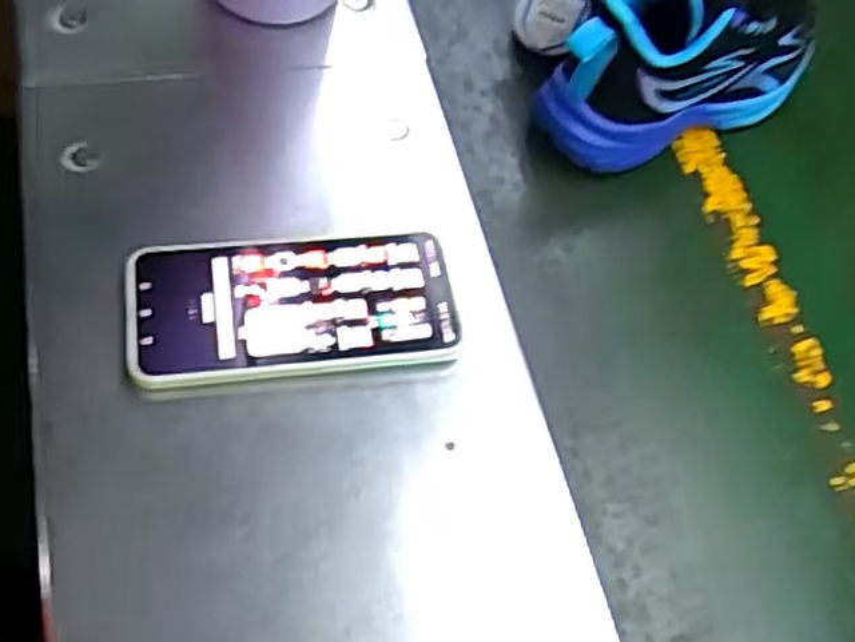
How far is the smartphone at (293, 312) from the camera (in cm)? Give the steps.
Opposite edges: (125, 324), (453, 293)
True size across the line of sight ≈ 16.3 cm
Size in the image = √((453 - 125)² + (324 - 293)²) = 329 px
Focal length ≈ 910 px
Depth = focal length · true size / size in the image = 910 · 16.3 / 329 = 45.1 cm
